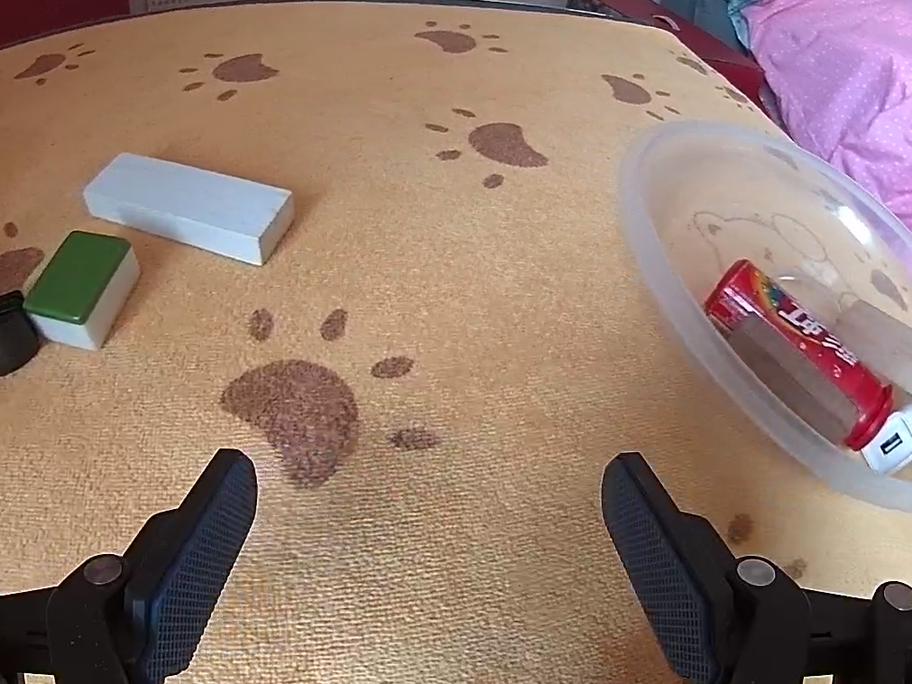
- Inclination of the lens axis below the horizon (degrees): 52
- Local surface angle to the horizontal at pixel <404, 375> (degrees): 0
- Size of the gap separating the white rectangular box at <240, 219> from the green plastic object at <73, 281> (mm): 21
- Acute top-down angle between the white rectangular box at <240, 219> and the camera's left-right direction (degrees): 14
